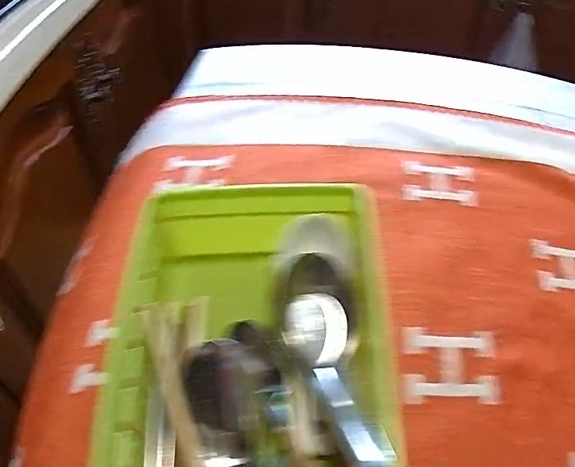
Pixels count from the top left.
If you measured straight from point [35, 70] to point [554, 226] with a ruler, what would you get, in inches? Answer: I get 19.4 in.
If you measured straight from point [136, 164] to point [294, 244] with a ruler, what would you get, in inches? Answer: I get 7.1 in.
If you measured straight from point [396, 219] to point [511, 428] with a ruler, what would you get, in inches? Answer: I get 5.9 in.
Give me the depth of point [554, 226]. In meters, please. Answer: Point [554, 226] sits about 0.306 m away.
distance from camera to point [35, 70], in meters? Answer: I'd say 0.433 m.
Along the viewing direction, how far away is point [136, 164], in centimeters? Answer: About 36.6 cm.
